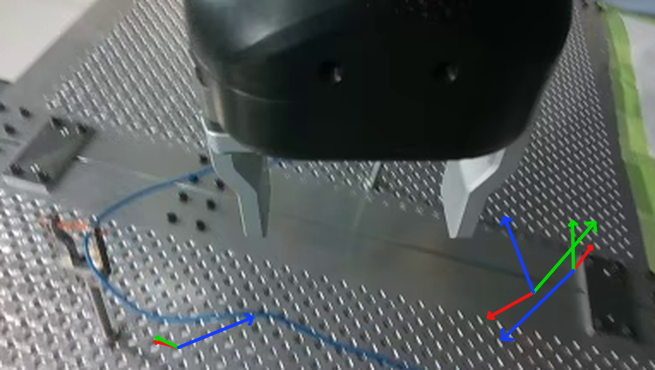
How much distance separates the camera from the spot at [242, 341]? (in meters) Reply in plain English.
Measured from the camera, the spot at [242, 341] is 0.463 meters away.

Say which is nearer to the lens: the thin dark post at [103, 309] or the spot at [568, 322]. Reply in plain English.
Between the thin dark post at [103, 309] and the spot at [568, 322], the one that comes first in depth is the thin dark post at [103, 309].

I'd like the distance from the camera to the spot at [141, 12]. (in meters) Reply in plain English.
The distance from the camera to the spot at [141, 12] comes out to 0.763 meters.

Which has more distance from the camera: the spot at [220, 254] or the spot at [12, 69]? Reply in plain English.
Between the spot at [12, 69] and the spot at [220, 254], the more distant from the lens is the spot at [12, 69].

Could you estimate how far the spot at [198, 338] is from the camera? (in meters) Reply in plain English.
In camera coordinates, the spot at [198, 338] has a depth of 0.457 meters.

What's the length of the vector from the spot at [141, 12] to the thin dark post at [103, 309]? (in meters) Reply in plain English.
Between the spot at [141, 12] and the thin dark post at [103, 309], the distance is 0.505 meters.

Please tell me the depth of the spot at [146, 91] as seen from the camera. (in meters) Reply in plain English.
The spot at [146, 91] lies at roughly 0.657 meters from the camera.

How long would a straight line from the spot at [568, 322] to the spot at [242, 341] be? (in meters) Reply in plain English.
The actual distance between the spot at [568, 322] and the spot at [242, 341] is close to 0.331 meters.

